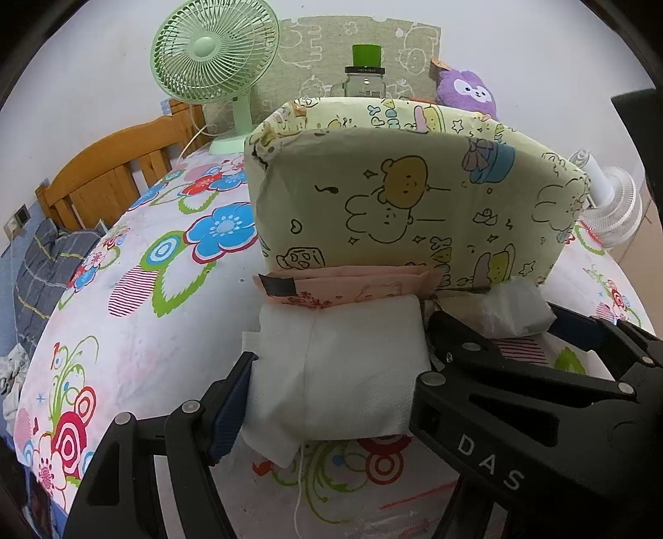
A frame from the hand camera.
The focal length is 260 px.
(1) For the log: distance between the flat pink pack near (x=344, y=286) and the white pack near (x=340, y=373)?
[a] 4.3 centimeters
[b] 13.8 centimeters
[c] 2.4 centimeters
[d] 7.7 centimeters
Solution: a
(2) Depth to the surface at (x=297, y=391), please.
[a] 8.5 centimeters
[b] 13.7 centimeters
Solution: a
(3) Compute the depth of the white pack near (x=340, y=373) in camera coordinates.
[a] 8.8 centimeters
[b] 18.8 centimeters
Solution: a
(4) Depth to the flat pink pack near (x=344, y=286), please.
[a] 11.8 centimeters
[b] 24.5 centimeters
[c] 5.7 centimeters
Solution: a
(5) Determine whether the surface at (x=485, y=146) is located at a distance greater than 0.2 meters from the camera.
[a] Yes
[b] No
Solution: b
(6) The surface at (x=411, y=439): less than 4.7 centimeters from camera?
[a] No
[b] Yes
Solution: a
